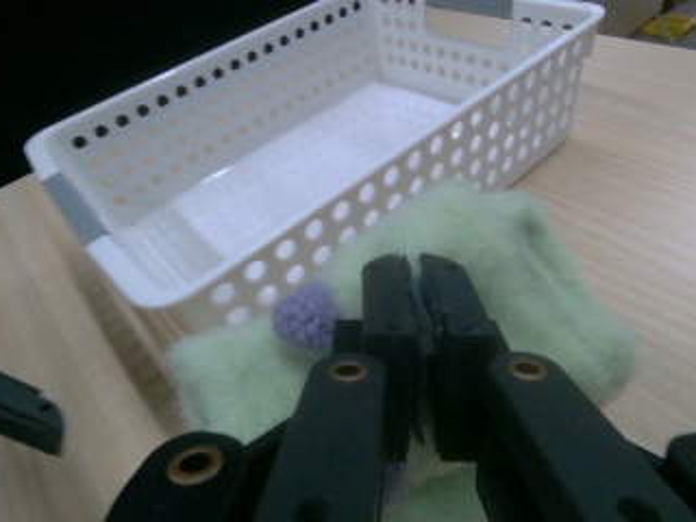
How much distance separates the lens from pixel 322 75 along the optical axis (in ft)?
1.30

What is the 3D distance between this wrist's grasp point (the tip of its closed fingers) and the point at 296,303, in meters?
0.03

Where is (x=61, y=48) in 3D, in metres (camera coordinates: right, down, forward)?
(-0.349, -0.259, 0.586)

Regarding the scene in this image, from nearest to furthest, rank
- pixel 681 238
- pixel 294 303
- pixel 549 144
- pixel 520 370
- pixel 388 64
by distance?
pixel 520 370
pixel 294 303
pixel 681 238
pixel 549 144
pixel 388 64

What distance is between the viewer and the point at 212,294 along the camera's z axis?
0.575 ft

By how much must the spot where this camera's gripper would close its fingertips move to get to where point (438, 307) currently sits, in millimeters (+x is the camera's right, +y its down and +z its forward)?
(3, 2, -28)

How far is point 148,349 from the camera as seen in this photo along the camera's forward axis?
26.5cm

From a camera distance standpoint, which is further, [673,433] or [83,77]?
[83,77]

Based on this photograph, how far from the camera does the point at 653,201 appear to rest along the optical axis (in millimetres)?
261

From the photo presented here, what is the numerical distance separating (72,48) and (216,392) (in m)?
0.65

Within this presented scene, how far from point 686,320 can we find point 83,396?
0.979 ft

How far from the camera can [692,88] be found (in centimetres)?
32.7

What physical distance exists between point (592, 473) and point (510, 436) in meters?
0.01

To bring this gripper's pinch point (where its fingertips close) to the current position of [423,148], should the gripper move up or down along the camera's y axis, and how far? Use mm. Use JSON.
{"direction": "up", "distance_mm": 57}

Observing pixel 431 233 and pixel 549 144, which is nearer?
pixel 431 233

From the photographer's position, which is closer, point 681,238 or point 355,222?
point 355,222

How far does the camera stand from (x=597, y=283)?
0.23m

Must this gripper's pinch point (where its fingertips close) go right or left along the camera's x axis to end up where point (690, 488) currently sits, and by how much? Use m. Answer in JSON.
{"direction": "right", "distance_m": 0.025}

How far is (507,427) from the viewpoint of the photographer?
6.1 cm

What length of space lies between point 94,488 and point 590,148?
336 mm

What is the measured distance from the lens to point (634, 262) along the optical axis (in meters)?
0.23

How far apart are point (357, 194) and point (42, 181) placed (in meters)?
0.17

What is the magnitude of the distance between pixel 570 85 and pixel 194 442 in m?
0.29

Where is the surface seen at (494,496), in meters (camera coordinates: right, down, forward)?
(0.021, 0.034, 0.068)

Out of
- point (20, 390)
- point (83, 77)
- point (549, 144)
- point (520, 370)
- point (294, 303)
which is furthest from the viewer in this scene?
point (83, 77)

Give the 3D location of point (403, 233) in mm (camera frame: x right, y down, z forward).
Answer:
(16, -8, 136)

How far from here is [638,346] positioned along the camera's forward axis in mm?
204
